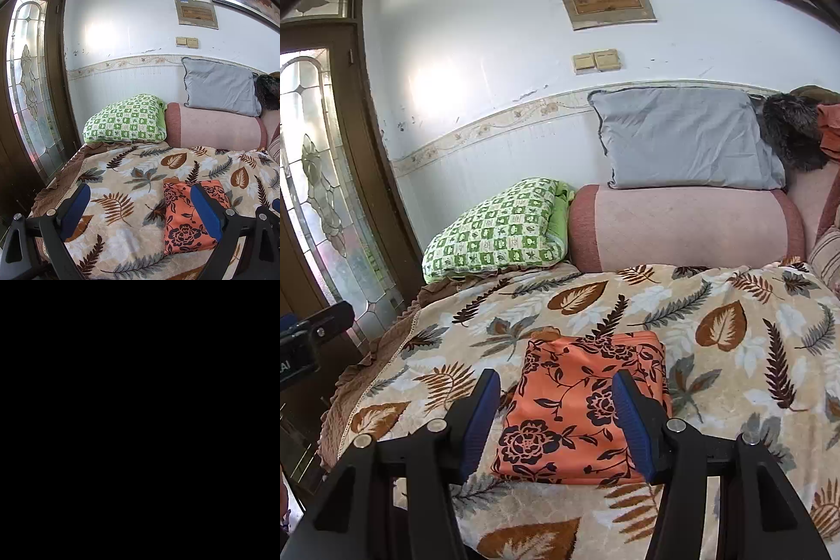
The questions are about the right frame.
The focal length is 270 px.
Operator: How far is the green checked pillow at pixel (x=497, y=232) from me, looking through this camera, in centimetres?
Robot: 79.0 centimetres or so.
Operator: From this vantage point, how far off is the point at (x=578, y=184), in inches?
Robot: It's 39.9 inches away.
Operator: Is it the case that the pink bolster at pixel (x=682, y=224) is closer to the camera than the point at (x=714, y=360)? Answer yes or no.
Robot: No.
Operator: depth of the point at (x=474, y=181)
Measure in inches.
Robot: Roughly 43.8 inches.
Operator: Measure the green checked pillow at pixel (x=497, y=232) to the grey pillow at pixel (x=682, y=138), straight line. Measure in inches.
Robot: ~26.5 inches
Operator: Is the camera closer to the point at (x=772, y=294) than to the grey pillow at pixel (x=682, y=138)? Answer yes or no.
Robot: Yes.
